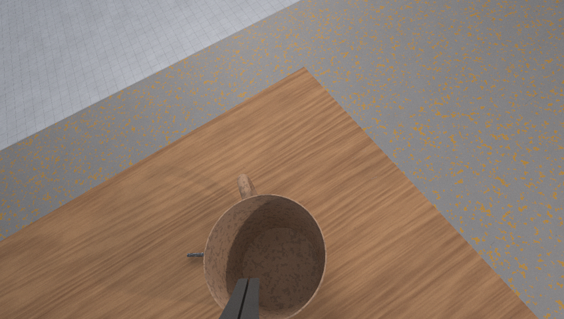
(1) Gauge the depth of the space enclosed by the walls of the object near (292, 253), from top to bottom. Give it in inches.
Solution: 2.9 in
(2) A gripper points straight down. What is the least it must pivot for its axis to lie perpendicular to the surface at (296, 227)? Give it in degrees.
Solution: 78°
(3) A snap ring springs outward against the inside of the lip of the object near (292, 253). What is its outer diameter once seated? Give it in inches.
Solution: 3.5 in
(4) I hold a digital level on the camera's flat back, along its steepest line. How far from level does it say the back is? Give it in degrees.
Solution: 28°
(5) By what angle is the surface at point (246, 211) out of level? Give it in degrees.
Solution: 87°
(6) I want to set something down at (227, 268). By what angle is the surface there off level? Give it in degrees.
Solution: 83°
